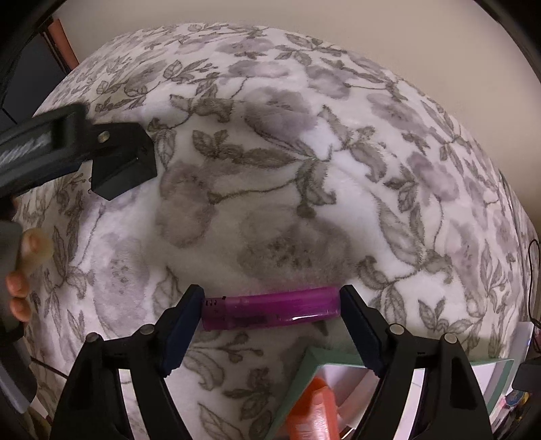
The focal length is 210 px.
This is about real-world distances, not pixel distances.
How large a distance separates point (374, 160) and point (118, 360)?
7.75 inches

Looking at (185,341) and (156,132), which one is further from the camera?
(156,132)

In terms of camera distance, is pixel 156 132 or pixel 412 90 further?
pixel 412 90

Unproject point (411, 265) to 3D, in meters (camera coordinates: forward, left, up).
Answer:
(0.122, -0.100, -0.023)

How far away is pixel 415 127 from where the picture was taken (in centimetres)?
15.7

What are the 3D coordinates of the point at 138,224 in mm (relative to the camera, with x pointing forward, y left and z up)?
(128, 94, 6)

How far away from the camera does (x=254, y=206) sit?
13.2cm

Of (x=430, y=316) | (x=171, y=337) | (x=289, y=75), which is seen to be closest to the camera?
(x=171, y=337)

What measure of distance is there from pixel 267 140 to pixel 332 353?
14.8cm

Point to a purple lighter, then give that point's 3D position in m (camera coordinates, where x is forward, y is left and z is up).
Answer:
(270, 307), at (0.107, -0.001, -0.040)

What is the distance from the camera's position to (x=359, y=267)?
123 mm

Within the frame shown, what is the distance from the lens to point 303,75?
16.9 centimetres

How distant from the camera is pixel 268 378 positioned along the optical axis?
106mm

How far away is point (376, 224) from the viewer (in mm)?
129

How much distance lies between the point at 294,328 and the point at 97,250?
0.158 metres

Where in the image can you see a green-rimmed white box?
(324,358)

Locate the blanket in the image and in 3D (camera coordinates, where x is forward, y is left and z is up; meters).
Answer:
(304,135), at (0.142, -0.026, 0.073)

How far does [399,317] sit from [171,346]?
138 mm

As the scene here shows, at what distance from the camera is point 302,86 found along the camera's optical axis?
0.163 metres

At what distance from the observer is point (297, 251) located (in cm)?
12.5
